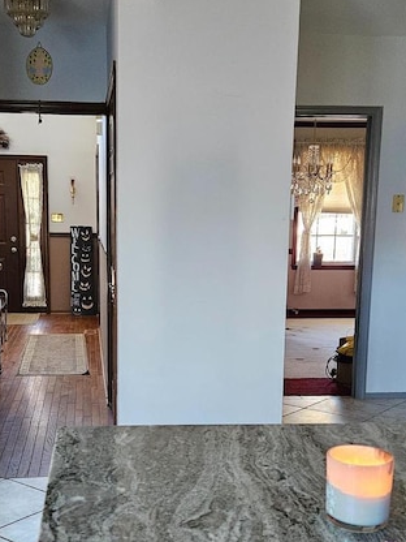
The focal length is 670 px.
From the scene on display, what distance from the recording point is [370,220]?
5109mm

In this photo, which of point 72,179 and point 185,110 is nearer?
point 185,110

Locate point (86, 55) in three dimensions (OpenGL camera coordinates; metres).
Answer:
(-0.83, 1.50, -4.84)

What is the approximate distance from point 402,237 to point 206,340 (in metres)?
2.38

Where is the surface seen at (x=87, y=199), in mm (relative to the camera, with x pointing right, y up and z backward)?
(-1626, 978, -9453)

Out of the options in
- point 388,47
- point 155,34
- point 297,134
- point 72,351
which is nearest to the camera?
point 155,34

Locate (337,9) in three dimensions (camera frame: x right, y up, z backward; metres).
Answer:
(0.81, 1.57, -4.35)

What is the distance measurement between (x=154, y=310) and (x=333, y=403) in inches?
90.8

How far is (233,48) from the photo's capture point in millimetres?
3286

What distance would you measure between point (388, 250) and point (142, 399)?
2.58 metres

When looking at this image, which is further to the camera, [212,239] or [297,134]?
[297,134]

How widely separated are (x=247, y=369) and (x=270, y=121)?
3.97ft

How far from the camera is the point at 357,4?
4235 mm

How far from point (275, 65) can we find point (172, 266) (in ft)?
3.47

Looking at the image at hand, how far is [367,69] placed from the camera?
5.01 metres

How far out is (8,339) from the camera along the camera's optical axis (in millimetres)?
7428

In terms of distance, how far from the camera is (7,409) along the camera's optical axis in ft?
15.3

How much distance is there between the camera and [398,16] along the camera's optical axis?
448 cm

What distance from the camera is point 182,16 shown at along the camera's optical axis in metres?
3.24

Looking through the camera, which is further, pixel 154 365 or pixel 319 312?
pixel 319 312

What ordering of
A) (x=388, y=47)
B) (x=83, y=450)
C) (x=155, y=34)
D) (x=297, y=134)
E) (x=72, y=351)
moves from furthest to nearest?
(x=297, y=134) > (x=72, y=351) > (x=388, y=47) > (x=155, y=34) > (x=83, y=450)

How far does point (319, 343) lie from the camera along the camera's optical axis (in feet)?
26.3

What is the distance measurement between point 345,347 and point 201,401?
253cm
